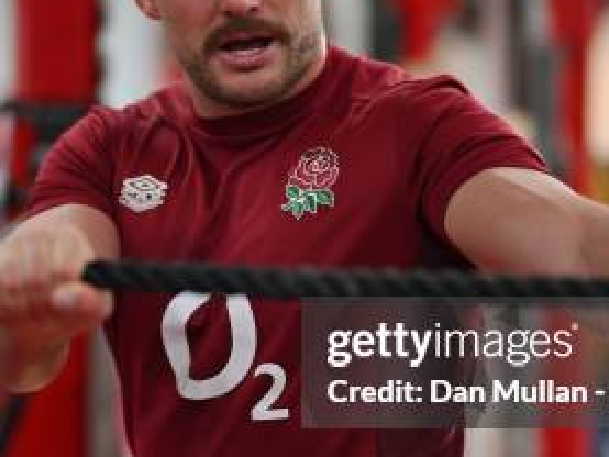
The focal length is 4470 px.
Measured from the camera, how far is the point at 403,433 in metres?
3.84

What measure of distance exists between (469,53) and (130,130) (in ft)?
21.1

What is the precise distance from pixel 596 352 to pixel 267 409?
0.33 m

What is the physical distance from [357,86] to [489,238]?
0.32m

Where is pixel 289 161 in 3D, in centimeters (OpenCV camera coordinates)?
(-1, -6, 400)

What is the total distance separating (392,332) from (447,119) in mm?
308

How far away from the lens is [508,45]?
1053 cm

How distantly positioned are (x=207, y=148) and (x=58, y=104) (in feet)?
7.10

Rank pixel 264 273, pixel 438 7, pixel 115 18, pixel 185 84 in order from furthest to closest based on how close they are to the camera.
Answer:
pixel 115 18
pixel 438 7
pixel 185 84
pixel 264 273

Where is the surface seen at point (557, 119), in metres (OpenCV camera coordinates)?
(0.51, -0.22, 9.09)

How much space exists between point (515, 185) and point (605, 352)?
0.16m

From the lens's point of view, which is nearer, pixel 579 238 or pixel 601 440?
pixel 579 238

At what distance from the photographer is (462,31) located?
1065 centimetres

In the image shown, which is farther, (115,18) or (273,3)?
(115,18)

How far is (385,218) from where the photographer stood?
13.0 feet

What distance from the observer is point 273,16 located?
3910 mm

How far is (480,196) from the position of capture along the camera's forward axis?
3830 millimetres

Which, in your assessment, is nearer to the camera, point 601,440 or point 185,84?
point 185,84

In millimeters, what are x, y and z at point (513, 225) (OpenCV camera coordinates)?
(175, -3, 3760)

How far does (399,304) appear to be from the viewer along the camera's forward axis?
3658 mm

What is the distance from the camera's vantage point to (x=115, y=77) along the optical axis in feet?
47.1

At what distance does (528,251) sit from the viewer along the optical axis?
377cm

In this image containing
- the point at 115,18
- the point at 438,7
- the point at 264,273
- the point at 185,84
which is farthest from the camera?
the point at 115,18
